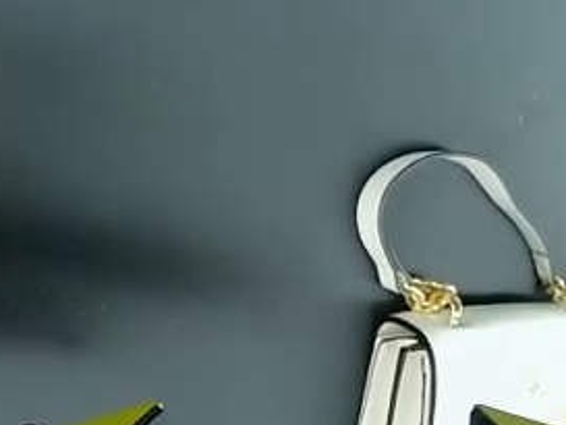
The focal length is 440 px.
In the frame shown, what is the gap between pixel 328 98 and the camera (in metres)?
0.204

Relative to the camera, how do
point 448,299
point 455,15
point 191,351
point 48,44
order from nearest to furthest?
point 48,44 → point 191,351 → point 448,299 → point 455,15

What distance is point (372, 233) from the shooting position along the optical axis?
21.1 cm

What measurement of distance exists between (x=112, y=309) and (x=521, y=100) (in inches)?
11.24

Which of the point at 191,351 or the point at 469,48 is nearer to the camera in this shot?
the point at 191,351

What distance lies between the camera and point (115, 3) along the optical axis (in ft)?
0.519

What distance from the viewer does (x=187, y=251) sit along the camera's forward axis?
0.585 ft

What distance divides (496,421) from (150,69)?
17.1cm

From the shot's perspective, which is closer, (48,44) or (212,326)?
(48,44)

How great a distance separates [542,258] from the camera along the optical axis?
282 mm

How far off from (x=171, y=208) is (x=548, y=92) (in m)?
0.290

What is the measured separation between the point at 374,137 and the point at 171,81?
0.338 feet

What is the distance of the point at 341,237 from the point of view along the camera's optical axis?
8.30 inches

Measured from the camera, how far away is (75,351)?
0.158 m

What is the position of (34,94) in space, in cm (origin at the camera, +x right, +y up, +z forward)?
(-9.7, 4.8, 14.7)

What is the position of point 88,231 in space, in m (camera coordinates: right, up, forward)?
(-0.076, -0.006, 0.160)

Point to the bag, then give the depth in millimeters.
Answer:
[504,370], 204 millimeters

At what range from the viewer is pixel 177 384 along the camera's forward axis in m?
0.178
